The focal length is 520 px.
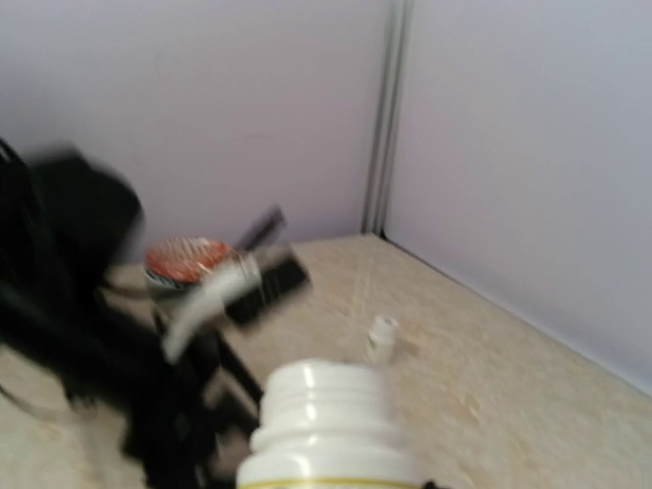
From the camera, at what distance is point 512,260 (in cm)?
73.9

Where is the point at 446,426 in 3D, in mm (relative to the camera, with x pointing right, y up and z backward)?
(120, -173, -475)

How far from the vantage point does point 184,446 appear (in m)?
0.250

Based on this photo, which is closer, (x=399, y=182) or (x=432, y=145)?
(x=432, y=145)

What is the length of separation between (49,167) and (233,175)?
0.591 metres

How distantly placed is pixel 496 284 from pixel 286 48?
19.41 inches

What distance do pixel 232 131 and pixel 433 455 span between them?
0.565 m

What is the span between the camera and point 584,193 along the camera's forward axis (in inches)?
24.69

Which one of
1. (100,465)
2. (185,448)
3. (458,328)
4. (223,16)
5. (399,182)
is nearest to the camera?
(185,448)

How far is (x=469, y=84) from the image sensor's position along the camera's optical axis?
770 millimetres

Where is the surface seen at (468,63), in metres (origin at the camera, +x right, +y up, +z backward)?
(0.229, 0.282, -0.768)

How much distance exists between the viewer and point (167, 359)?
11.37 inches

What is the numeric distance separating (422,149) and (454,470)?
23.11 inches

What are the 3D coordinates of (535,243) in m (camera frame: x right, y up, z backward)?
(0.302, 0.001, -0.702)

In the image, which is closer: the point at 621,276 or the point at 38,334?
the point at 38,334

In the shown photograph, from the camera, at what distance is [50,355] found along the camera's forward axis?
10.31 inches

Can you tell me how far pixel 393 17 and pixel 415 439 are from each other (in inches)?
27.84

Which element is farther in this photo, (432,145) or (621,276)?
(432,145)

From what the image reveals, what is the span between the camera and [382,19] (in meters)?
0.866

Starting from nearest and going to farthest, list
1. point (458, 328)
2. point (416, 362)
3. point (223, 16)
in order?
1. point (416, 362)
2. point (458, 328)
3. point (223, 16)

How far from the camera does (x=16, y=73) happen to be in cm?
59.8

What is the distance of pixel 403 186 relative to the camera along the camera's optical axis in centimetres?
93.7

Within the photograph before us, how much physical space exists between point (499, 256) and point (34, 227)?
671 millimetres
